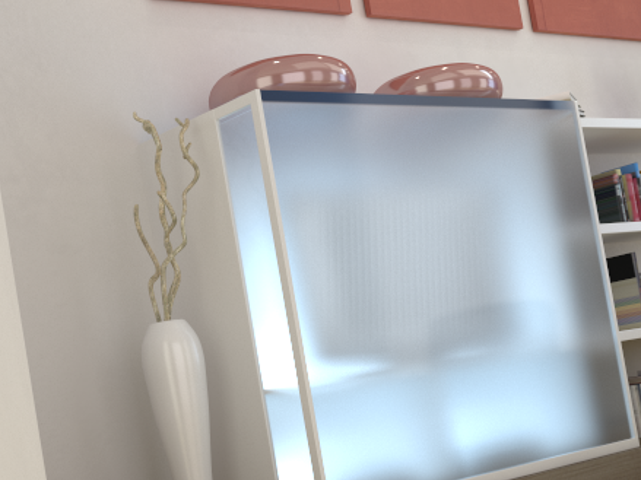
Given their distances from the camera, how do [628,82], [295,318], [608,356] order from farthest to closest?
1. [628,82]
2. [608,356]
3. [295,318]

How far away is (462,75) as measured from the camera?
16.4ft

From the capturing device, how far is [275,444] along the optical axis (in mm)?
4168

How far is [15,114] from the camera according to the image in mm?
4334

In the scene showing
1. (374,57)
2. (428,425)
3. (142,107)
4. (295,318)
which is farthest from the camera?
(374,57)

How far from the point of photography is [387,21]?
5663mm

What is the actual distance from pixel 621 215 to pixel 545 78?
88 cm

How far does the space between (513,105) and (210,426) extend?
170cm

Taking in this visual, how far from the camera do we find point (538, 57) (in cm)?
632

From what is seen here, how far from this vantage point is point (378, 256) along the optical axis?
4.37 metres

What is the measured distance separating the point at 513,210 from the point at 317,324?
1115 millimetres

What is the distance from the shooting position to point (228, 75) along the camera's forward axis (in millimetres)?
4535

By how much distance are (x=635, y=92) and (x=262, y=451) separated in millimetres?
3477

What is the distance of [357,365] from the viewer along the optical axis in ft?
13.8

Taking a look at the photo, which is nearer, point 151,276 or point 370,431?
point 370,431

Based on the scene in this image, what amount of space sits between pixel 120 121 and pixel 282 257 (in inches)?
36.2

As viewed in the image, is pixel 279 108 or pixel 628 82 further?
pixel 628 82

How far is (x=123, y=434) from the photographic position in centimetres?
435

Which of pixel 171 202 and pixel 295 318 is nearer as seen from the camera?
pixel 295 318

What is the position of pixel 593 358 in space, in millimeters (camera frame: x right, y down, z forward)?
(1050, 458, 5031)

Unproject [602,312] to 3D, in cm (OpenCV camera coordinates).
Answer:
(110, 29, 512)

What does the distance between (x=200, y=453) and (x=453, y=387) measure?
3.09 ft

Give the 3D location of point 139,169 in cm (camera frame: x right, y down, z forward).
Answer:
(-65, -25, 463)
